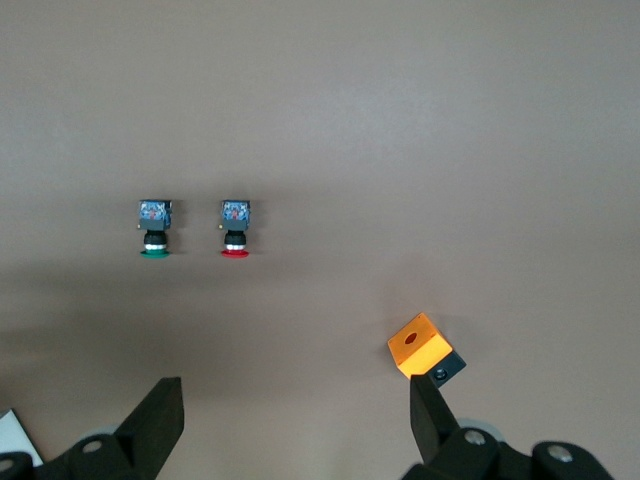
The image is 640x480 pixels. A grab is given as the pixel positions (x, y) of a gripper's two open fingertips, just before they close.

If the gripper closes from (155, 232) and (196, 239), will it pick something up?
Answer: No

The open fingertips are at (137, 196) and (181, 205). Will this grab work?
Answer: Yes

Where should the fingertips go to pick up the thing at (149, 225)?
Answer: [[137, 211], [178, 214]]

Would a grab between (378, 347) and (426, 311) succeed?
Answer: No

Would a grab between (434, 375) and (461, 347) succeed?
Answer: Yes

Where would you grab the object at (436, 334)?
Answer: [[431, 320], [434, 375]]

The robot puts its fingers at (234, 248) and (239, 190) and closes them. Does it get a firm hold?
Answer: No

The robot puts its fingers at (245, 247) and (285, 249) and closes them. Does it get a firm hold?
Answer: No

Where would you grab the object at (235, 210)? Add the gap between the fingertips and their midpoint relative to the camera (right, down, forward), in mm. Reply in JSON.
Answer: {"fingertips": [[215, 225], [256, 228]], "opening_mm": 57, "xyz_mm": [-120, -20, 540]}

